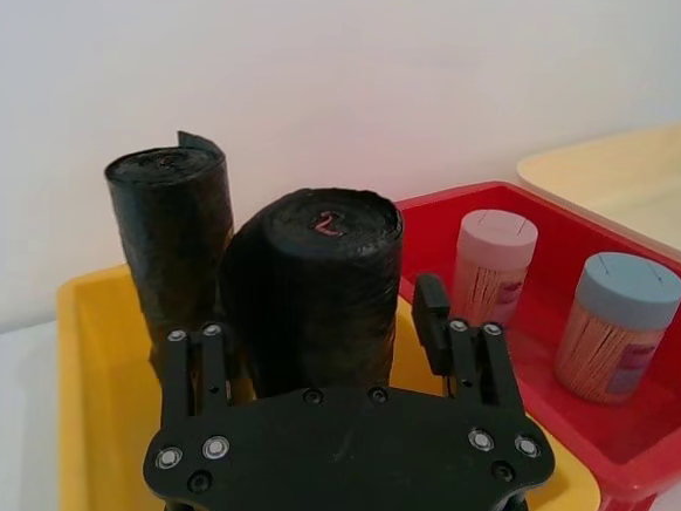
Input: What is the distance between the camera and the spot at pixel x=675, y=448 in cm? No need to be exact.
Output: 20
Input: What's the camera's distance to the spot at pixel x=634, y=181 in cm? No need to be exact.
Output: 59
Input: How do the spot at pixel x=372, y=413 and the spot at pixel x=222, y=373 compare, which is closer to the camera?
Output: spot at pixel x=372, y=413
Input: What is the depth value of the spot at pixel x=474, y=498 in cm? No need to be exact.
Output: 10
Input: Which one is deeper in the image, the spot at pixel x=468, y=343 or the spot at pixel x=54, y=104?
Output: spot at pixel x=54, y=104
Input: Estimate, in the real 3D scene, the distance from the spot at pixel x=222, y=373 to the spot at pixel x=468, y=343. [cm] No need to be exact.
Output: 8
